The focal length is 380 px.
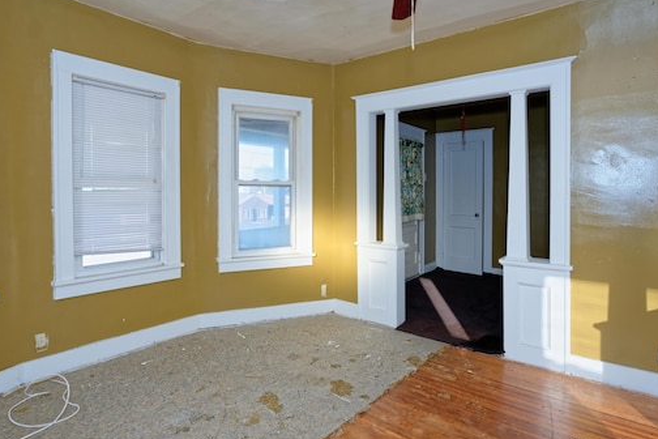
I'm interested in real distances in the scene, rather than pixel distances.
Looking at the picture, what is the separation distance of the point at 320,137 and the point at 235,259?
4.99ft

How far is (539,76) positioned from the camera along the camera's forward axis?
2902 millimetres

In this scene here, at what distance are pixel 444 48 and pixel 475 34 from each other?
0.87 feet

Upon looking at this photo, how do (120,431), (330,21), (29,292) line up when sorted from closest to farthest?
(120,431), (29,292), (330,21)

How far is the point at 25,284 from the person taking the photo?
2.51 meters

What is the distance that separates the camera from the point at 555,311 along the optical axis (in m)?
2.95

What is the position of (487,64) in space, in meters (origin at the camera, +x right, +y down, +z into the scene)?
(1.27, -1.26, 3.13)

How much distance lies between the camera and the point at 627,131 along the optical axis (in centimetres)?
266

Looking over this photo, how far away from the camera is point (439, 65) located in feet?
11.0

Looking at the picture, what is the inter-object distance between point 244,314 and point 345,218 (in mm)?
1401

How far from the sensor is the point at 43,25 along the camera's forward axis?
8.12 ft

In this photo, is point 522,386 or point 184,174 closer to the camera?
point 522,386

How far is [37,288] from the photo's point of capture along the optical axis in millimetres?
2569

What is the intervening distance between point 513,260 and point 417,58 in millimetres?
1934

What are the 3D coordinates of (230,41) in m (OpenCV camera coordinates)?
(-0.90, -1.62, 3.36)

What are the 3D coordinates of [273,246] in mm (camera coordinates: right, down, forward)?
(-590, 272, 4008)

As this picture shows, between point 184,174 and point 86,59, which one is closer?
point 86,59

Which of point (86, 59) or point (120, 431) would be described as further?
point (86, 59)

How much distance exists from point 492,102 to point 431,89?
7.16 feet

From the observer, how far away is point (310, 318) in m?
4.01

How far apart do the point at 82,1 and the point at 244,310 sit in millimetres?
2902

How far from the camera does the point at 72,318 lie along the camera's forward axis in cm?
277

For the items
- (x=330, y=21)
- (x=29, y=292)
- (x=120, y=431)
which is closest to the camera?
(x=120, y=431)
